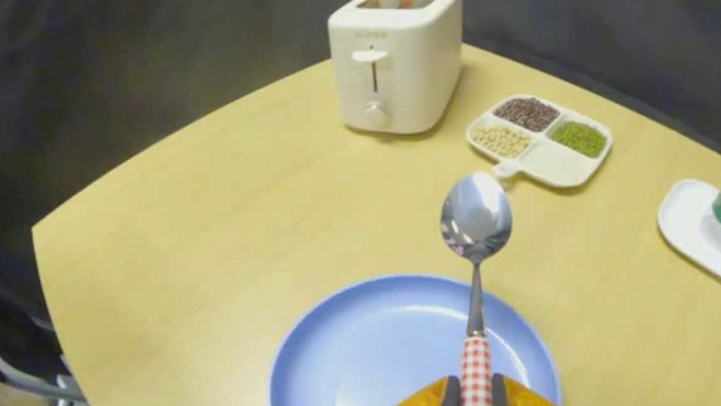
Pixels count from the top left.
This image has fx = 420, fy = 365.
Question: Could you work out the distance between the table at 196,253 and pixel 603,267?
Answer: Somewhere around 16.3 inches.

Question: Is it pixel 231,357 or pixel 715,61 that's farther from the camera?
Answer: Looks like pixel 715,61.

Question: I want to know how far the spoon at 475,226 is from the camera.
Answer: That's 8.1 inches.

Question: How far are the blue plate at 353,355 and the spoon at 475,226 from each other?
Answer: It comes to 6.7 inches.

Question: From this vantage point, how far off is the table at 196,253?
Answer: Somewhere near 16.9 inches.

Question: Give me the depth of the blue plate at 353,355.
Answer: 12.0 inches or so.

